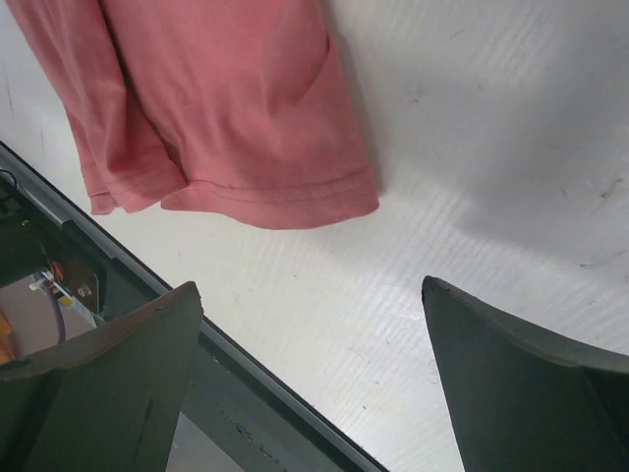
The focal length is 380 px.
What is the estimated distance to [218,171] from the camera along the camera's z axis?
0.201 metres

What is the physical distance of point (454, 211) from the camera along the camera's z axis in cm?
16.3

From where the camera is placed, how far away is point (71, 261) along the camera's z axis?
0.373 metres

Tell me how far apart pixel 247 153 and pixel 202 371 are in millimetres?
238

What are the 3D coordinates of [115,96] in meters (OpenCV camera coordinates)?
(-0.110, -0.079, 0.205)

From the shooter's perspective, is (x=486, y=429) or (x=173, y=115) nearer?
(x=486, y=429)

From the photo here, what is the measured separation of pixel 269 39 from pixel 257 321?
0.188m

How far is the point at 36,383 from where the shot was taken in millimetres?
61

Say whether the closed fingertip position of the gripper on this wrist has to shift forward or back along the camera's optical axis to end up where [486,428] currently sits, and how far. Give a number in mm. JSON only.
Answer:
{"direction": "back", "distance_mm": 54}

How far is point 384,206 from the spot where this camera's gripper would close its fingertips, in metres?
0.057

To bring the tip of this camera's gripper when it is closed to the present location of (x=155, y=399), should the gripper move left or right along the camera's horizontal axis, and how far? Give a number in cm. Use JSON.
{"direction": "left", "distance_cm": 4.3}

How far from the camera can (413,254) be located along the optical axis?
184 mm

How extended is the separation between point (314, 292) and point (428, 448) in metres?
0.128

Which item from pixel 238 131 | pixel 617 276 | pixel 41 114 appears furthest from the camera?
pixel 41 114

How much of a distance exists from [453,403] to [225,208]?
5.78 inches

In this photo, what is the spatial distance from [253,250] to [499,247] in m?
0.147

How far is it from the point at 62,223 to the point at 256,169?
0.931 ft

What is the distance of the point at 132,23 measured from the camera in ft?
0.636

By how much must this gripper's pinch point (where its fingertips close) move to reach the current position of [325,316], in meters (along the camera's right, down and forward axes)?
(0.007, 0.029, 0.087)

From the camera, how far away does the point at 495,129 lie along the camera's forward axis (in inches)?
5.52

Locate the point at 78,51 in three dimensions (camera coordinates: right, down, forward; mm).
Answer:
(-126, -100, 198)

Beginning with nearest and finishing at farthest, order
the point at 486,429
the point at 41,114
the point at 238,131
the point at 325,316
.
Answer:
1. the point at 486,429
2. the point at 238,131
3. the point at 325,316
4. the point at 41,114

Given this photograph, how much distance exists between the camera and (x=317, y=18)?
14.5cm

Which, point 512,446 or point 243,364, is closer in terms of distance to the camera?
point 512,446

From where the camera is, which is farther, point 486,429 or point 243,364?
point 243,364

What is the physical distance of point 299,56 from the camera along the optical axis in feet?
0.498

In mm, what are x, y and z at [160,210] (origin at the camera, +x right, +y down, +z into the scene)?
(-116, -22, 280)
